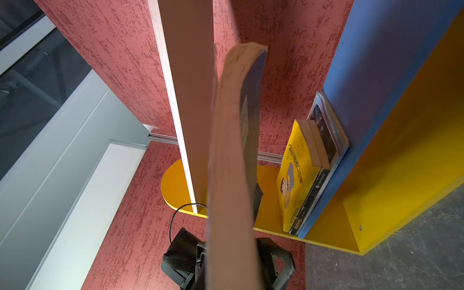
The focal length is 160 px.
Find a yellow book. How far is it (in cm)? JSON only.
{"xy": [300, 167], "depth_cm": 32.1}
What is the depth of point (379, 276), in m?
0.320
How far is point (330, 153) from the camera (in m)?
0.268
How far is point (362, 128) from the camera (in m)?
0.210
